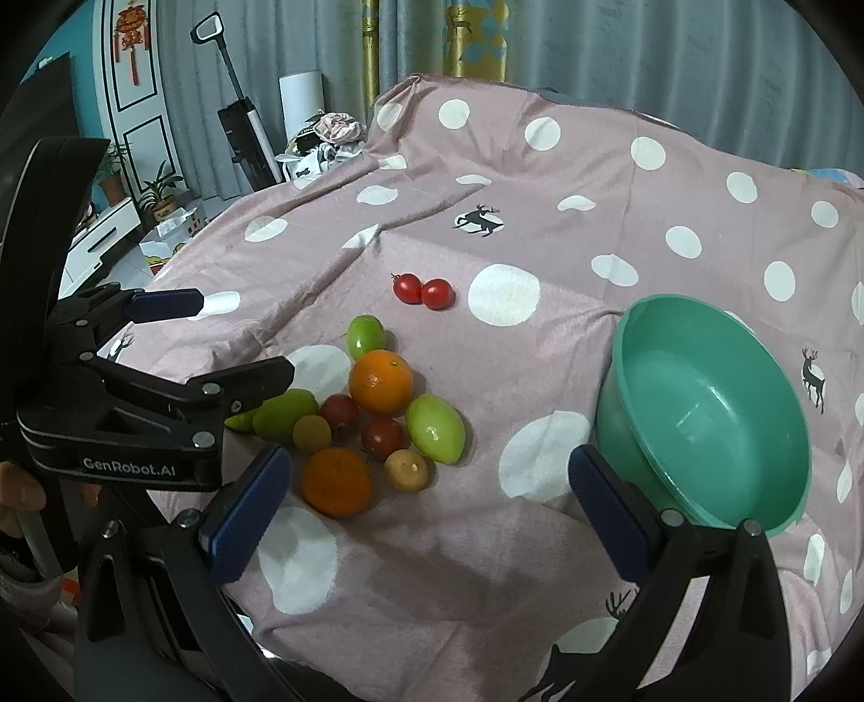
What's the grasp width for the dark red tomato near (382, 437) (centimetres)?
Close to 2.6 centimetres.
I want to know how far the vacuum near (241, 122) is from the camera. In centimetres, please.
Maybe 93.6 centimetres.
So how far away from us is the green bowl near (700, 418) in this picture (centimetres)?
Around 22.6 centimetres.
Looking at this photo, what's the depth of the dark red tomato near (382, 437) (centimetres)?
I'd say 20.7 centimetres.
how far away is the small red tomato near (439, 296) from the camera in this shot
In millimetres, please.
The small red tomato near (439, 296) sits about 312 millimetres away.
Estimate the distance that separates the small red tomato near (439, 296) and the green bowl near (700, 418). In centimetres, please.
roughly 27.7 centimetres
